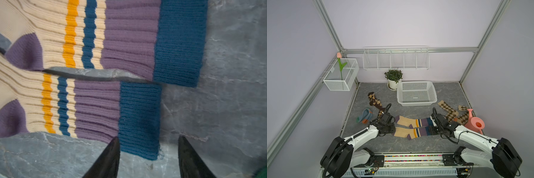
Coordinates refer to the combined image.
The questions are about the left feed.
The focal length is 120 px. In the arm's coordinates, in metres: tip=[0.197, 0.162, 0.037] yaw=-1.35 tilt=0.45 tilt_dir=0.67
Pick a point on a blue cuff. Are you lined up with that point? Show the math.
Blue cuff: at (139, 120)
Going straight down, the gripper lands at: (153, 129)
Offset right in the image: about -0.015 m
Offset up in the image: about 0.007 m
Image right, in the arm's axes = (cos(yaw), sin(yaw)) = (cos(-1.35), sin(-1.35)) = (0.219, -0.976)
Image up, in the arm's axes = (-sin(yaw), cos(yaw)) = (0.976, 0.219)
Move = offset right * image right + offset up * image up = -0.015 * (0.219, -0.976) + 0.007 * (0.976, 0.219) = (0.004, 0.016) m
Target = tip + move = (0.197, 0.162) + (0.004, 0.016) = (0.201, 0.178) m
Distance to move = sqrt(0.004^2 + 0.016^2) = 0.016 m
Lined up (within 0.02 m)? 0.016 < 0.02, so yes
